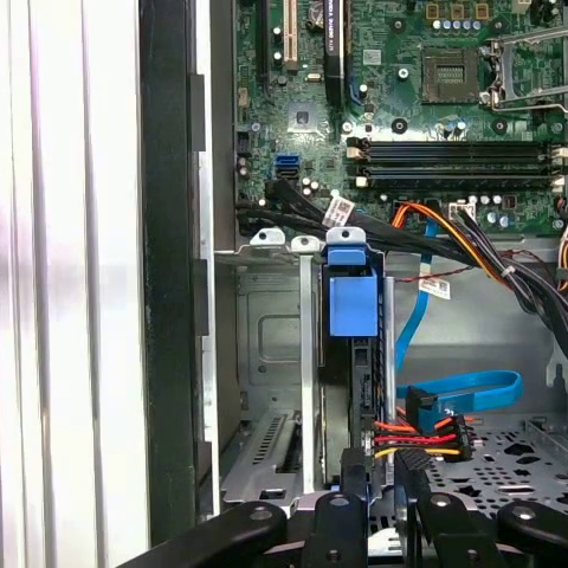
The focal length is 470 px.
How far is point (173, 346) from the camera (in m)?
0.190
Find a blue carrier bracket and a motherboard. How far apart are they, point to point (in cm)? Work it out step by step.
Blue carrier bracket: at (431, 402), depth ~ 17.3 cm
Motherboard: at (368, 99), depth ~ 35.0 cm
Offset across the image ~ 18.5 cm
Depth offset = 35.0 - 17.3 = 17.7 cm
Distance = sqrt(offset across the image**2 + depth offset**2) = sqrt(18.5**2 + 17.7**2) = 25.6 cm
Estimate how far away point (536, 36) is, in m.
0.345
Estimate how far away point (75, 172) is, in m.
0.362
